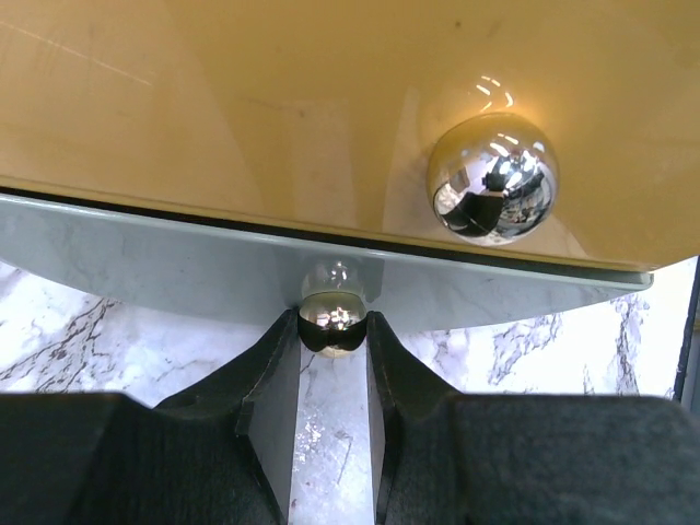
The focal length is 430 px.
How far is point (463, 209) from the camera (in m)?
0.073
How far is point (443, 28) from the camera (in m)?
0.061
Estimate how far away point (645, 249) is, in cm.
12.6
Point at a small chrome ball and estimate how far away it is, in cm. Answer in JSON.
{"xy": [492, 168], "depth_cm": 6.8}
